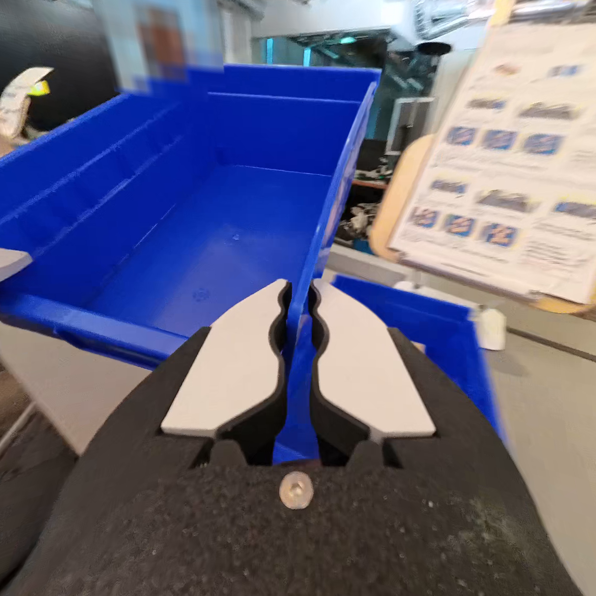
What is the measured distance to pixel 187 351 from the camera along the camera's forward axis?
84mm

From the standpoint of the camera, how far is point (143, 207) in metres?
0.267

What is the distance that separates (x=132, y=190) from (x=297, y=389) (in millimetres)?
290

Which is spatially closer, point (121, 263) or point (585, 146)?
point (121, 263)

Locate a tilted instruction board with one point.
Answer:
[519,160]

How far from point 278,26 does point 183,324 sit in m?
6.631

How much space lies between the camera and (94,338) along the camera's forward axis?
141 mm

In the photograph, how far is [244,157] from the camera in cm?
34.4

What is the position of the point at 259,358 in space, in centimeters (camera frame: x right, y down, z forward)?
(-1.2, 1.8, 8.2)

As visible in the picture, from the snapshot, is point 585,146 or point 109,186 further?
point 585,146

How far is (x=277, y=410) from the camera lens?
0.234 feet

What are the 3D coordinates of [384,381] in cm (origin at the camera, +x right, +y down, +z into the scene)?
(2.4, 2.3, 7.5)

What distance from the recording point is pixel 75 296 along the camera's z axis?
0.222m

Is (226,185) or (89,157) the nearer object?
(89,157)

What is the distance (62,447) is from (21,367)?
0.132m

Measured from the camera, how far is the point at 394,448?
59 mm

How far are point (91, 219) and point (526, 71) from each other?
65.9 centimetres

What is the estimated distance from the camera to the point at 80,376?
363 mm
